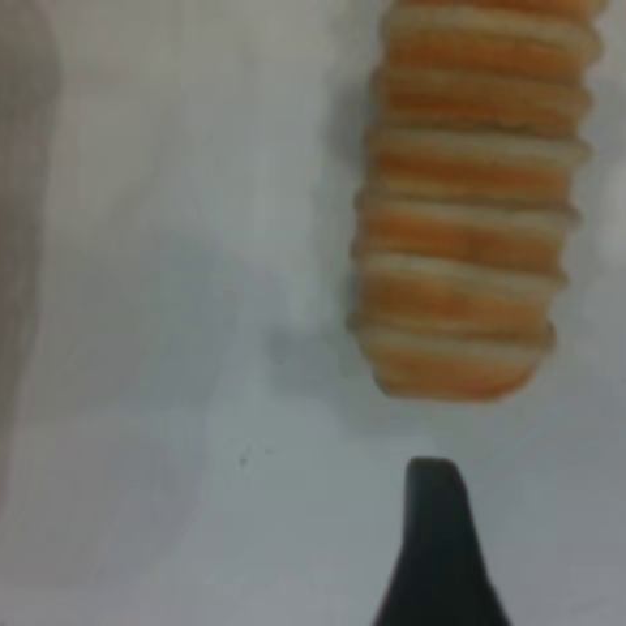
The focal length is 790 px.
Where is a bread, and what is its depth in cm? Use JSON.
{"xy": [476, 150], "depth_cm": 20.9}
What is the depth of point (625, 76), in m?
0.246
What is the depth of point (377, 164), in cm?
22.1
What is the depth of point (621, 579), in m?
0.269
